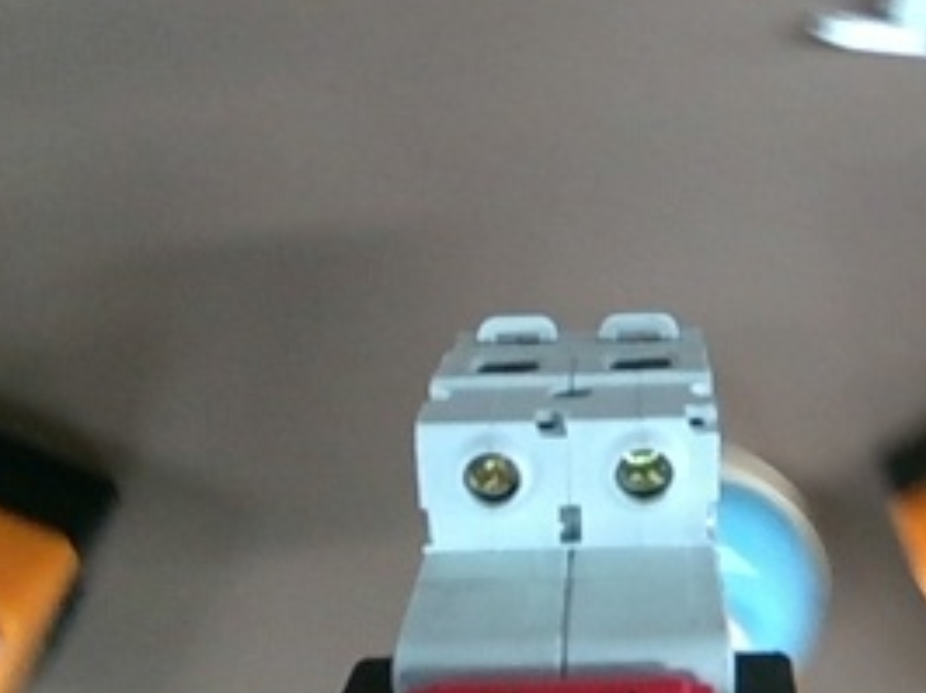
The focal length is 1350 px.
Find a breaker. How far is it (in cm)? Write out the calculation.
Pixel: (562, 649)
Opposite edges: (394, 666), (731, 654)
Apparent size = √((731 - 394)² + (666 - 654)²) = 337 px
Real size ≈ 3.5 cm
Depth = focal length × real size / apparent size = 1350 × 3.5 / 337 = 14.0 cm
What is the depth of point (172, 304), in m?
0.34
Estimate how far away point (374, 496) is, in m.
0.35
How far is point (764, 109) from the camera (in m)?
0.32
